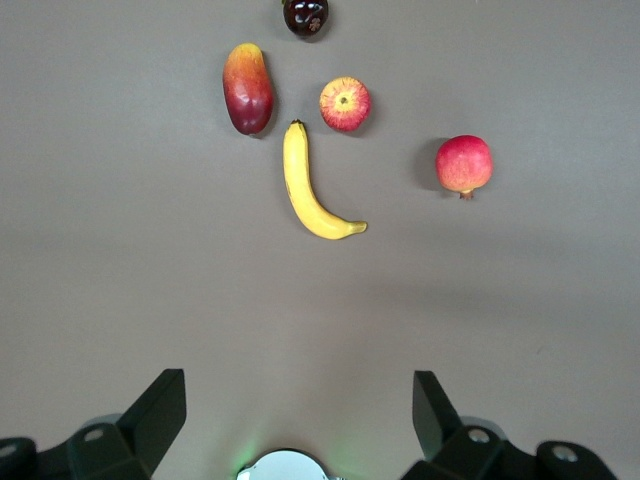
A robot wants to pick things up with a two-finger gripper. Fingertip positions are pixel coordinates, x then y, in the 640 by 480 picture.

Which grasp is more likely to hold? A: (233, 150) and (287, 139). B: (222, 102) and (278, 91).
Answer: B

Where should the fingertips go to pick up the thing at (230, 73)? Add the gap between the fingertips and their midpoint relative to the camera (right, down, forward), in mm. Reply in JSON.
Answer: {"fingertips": [[220, 97], [278, 84]], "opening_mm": 86, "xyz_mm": [-105, -218, 549]}

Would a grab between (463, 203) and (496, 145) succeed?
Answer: No

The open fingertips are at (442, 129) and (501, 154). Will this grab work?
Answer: No

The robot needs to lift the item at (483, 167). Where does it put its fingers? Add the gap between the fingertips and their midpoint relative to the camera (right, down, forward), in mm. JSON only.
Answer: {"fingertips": [[446, 193], [484, 138]], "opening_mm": 90, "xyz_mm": [198, -109, 539]}

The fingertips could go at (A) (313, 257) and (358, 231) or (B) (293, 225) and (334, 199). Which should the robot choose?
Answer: B

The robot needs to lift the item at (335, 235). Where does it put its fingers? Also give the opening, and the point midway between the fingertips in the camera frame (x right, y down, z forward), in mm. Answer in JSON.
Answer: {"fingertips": [[287, 204], [319, 183]], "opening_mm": 60, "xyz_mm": [-30, -77, 592]}

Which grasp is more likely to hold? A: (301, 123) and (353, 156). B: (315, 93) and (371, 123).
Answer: B

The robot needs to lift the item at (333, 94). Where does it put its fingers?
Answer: [[314, 108], [377, 105]]

